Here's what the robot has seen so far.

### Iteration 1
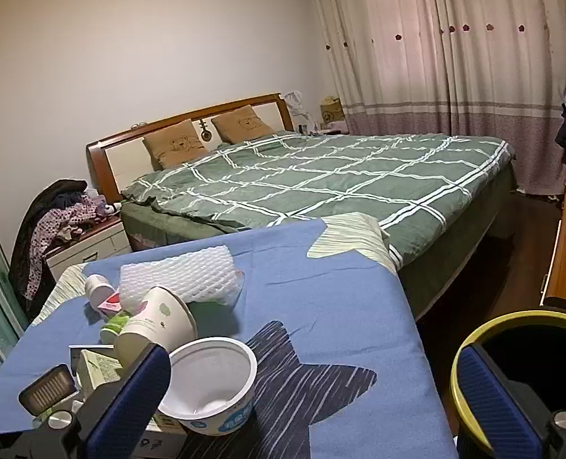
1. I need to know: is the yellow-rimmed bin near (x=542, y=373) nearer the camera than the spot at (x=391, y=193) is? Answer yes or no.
Yes.
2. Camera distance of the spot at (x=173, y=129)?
2.56 m.
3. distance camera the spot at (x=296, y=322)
0.39 m.

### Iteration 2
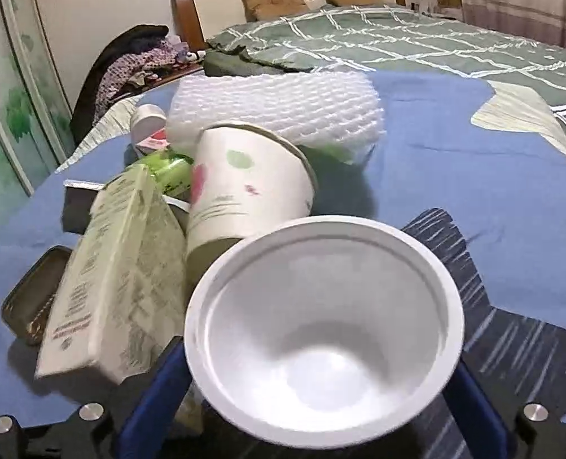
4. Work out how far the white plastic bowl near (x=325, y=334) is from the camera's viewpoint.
0.13 m.
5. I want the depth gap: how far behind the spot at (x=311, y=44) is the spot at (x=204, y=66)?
0.42 m.
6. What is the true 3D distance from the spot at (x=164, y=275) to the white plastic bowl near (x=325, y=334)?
0.08 m.
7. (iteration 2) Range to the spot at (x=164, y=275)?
0.15 m.
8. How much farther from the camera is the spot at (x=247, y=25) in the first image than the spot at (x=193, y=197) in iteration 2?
2.79 m.
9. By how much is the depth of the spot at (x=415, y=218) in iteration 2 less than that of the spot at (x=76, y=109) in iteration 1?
1.93 m.
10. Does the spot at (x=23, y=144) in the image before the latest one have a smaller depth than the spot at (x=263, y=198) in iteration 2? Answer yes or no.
No.
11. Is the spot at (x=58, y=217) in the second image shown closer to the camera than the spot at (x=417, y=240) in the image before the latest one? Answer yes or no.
Yes.
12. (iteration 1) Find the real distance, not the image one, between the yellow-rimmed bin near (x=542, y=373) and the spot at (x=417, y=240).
0.64 m.
